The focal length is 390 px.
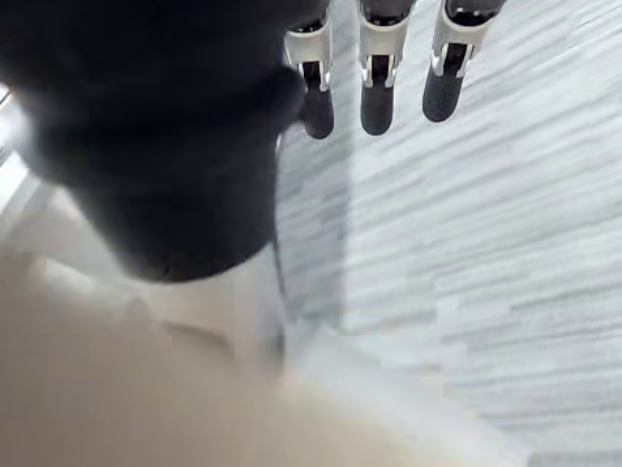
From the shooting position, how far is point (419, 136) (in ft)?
4.231

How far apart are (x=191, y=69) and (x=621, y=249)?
33.66 inches

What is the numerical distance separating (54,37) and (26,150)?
0.015 m

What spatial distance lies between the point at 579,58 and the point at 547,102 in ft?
0.513

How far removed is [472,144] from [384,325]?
0.568 m

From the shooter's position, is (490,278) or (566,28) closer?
(490,278)

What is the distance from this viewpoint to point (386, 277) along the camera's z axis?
1.019 meters

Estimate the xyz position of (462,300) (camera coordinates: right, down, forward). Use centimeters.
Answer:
(32.5, 14.5, 83.5)

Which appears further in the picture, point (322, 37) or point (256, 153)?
point (322, 37)

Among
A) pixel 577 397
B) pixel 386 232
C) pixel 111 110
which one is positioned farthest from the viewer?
pixel 386 232

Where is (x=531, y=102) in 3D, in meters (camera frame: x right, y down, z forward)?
(0.585, -0.348, 1.041)

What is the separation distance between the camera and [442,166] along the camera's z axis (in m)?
1.128

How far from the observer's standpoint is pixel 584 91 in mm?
941

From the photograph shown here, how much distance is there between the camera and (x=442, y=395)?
2.448ft

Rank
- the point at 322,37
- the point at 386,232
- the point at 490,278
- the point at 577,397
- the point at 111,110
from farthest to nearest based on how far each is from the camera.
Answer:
1. the point at 386,232
2. the point at 490,278
3. the point at 577,397
4. the point at 322,37
5. the point at 111,110

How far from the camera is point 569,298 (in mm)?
699

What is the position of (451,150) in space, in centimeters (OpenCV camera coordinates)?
(40.8, -24.0, 114.0)

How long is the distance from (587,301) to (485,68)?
0.878 meters

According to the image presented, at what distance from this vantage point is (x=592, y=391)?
59.6 centimetres

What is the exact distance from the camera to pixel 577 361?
24.92 inches

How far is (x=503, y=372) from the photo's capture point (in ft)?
2.290

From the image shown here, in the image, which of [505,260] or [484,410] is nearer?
[484,410]

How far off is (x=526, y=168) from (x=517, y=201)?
9.6 centimetres
